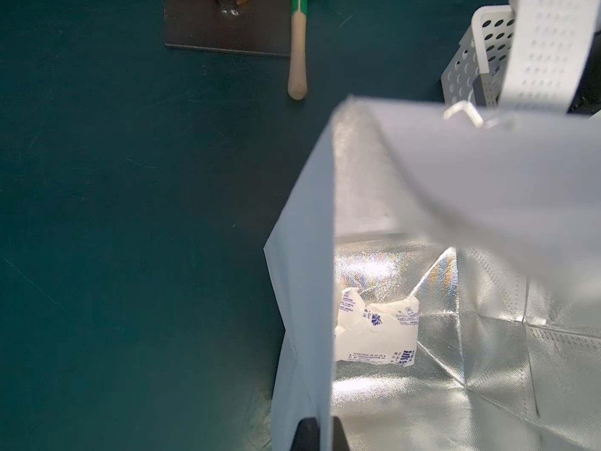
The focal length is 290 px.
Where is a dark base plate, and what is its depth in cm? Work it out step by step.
Position in the image: (254, 32)
Edges: (164, 19), (289, 19)
Span in pixels = 289 - 164 = 125 px
Actual span ~ 13.7 cm
Distance from the camera = focal length * actual span / span in pixels = 290 * 13.7 / 125 = 31.8 cm
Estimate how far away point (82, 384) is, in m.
0.277
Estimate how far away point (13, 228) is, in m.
0.279
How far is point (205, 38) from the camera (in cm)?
31.8
